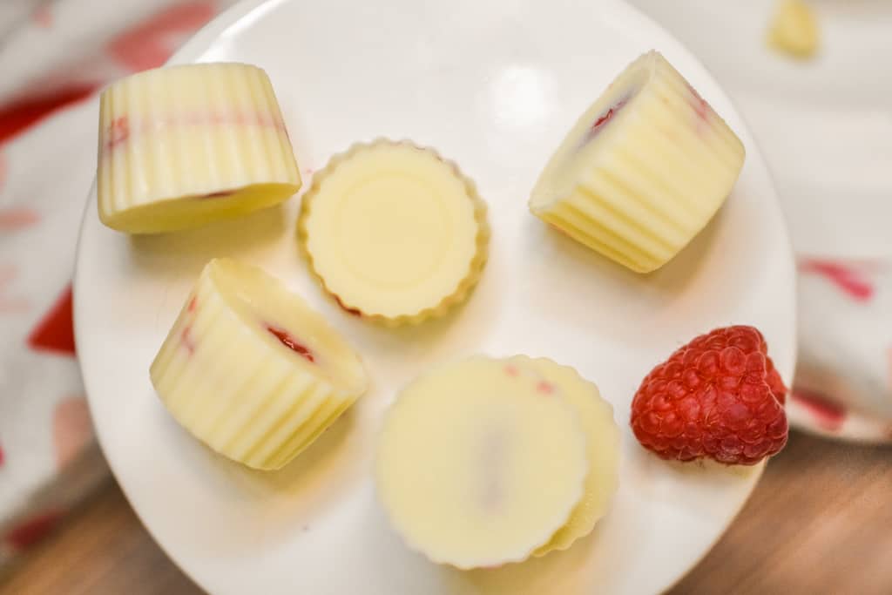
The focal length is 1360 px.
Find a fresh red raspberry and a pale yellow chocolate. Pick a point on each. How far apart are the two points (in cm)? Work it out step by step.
Fresh red raspberry: at (713, 402), depth: about 20.6 cm
Pale yellow chocolate: at (640, 168), depth: about 21.3 cm
Difference in the image plane: about 3.8 cm
Depth difference = 21.3 - 20.6 = 0.7 cm
Distance = sqrt(difference in the image plane^2 + depth difference^2) = sqrt(3.8^2 + 0.7^2) = 3.9 cm
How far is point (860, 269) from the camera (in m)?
0.26
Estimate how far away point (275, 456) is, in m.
0.21
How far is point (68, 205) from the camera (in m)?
0.26
